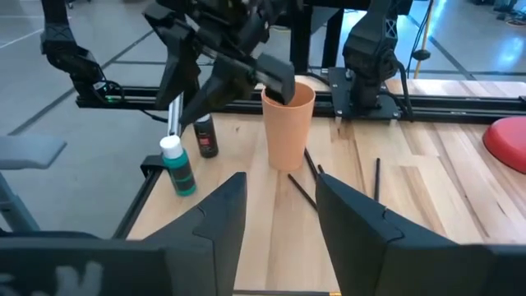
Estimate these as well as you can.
Does the dark bottle @ [205, 135] fall inside a 14 cm radius around the gripper's fingertips? Reply YES or NO. -> NO
Can you confirm whether the gripper is to the right of the white-capped teal bottle @ [177, 164]? Reply YES or NO. -> YES
What horizontal direction, left or right, takes the dark bottle @ [205, 135] to the tapered matte cup @ [287, 124] in this picture? -> Right
Is it true that advancing the gripper 10 cm would make its fingertips overshoot the white-capped teal bottle @ [177, 164]? Reply YES or NO. -> NO
